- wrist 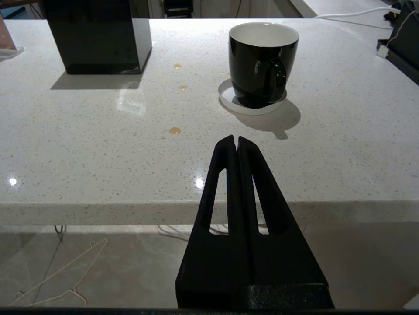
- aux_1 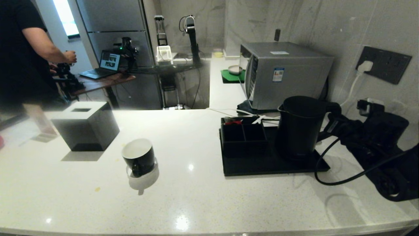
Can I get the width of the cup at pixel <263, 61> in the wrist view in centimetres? ~8.4 cm
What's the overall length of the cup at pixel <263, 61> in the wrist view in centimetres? ~12.0 cm
